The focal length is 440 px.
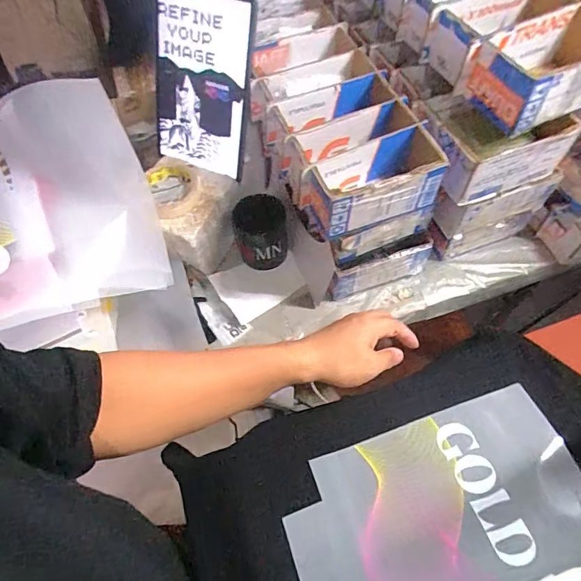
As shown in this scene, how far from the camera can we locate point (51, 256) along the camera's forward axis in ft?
1.680

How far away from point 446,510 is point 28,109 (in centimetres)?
71.4

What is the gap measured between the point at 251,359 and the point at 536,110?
427mm

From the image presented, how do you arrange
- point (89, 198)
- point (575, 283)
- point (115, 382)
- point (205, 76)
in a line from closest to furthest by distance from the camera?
point (115, 382)
point (89, 198)
point (205, 76)
point (575, 283)

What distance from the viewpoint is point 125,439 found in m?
0.377

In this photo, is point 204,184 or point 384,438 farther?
point 204,184

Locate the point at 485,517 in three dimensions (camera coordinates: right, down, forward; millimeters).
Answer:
(180, 209, 402)

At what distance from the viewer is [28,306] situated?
49.2cm

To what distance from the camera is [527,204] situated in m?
0.636

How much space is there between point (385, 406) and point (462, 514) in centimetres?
11.9

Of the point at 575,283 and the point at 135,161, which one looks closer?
the point at 135,161

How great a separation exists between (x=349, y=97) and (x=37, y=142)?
1.411 ft

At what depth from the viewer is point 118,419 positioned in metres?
0.366

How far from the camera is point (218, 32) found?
612 mm

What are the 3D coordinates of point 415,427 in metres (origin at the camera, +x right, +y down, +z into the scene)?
(0.130, 0.142, 0.452)

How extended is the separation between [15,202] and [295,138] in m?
0.342

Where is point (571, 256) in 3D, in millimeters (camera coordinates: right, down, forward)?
(444, -53, 688)

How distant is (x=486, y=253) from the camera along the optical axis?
28.84 inches

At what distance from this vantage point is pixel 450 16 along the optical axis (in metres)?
0.534

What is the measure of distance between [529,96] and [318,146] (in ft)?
0.804

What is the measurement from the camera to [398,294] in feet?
2.258

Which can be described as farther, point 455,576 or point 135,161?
point 135,161

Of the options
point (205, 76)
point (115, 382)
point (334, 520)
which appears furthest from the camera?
point (205, 76)
